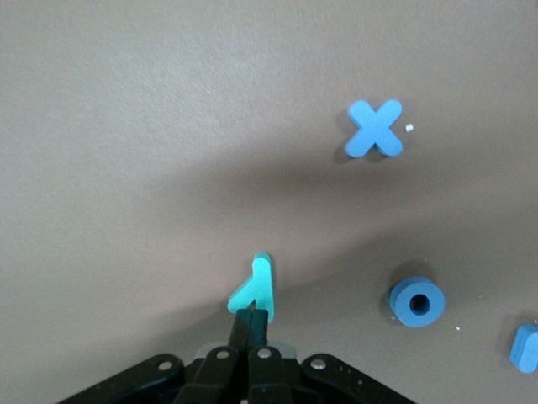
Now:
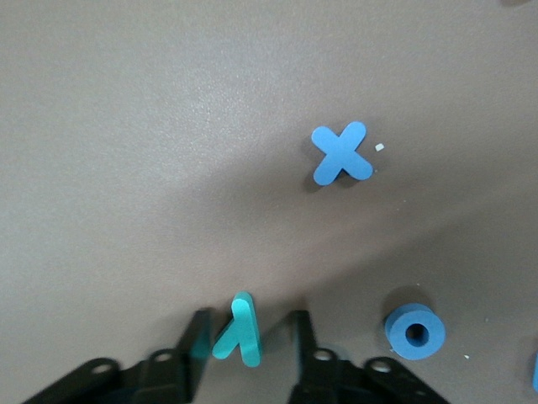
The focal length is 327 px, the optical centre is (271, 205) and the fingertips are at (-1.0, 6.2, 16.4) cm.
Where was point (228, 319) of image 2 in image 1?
[246, 276]
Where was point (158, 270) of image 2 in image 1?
[170, 235]
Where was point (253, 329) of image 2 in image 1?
[270, 287]
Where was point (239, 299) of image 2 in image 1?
[260, 258]
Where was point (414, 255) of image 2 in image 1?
[425, 231]
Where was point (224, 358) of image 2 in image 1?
[239, 313]
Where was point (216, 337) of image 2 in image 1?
[233, 293]
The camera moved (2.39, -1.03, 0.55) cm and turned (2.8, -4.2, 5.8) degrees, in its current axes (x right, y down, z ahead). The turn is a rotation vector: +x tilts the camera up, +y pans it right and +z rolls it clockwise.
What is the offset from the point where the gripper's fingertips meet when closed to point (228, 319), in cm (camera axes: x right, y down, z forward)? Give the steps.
Match in image 1: (246, 276)
Lens distortion: small
With the camera's turn undone = (246, 276) rotated by (-2.8, 4.2, -5.8) degrees = (278, 294)
Disparity in x = 278 - 228 = 50 px
Pixels from centre = 278 - 271 = 7 px
Depth = (focal length × move right - pixels from centre × move ahead) / disparity = (327 × 2.39 - 7 × 0.55) / 50 = (781.53 - 3.85) / 50 = 777.68 / 50 = 15.6 cm
Right of the camera = (x - centre x) × depth / focal length = (228 - 271) × 15.6 / 327 = -2.1 cm
Down from the camera = (y - centre y) × depth / focal length = (319 - 205) × 15.6 / 327 = 5.4 cm
Offset = (right, down, depth) - fingertips = (-2.1, 5.4, 15.6) - (-1.0, 6.2, 16.4) = (-1.1, -0.8, -0.8) cm
Would the fingertips close on that exact spot? yes
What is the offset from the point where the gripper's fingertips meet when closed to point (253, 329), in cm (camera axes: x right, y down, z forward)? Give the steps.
Match in image 1: (270, 287)
Lens distortion: small
With the camera's turn undone = (270, 287) rotated by (-2.8, 4.2, -5.8) degrees = (303, 303)
Disparity in x = 303 - 253 = 50 px
Pixels from centre = 303 - 271 = 32 px
Depth = (focal length × move right - pixels from centre × move ahead) / disparity = (327 × 2.39 - 32 × 0.55) / 50 = (781.53 - 17.6) / 50 = 763.93 / 50 = 15.3 cm
Right of the camera = (x - centre x) × depth / focal length = (253 - 271) × 15.3 / 327 = -0.8 cm
Down from the camera = (y - centre y) × depth / focal length = (329 - 205) × 15.3 / 327 = 5.8 cm
Offset = (right, down, depth) - fingertips = (-0.8, 5.8, 15.3) - (-1.0, 6.2, 16.4) = (0.2, -0.4, -1.1) cm
Would the fingertips close on that exact spot? yes
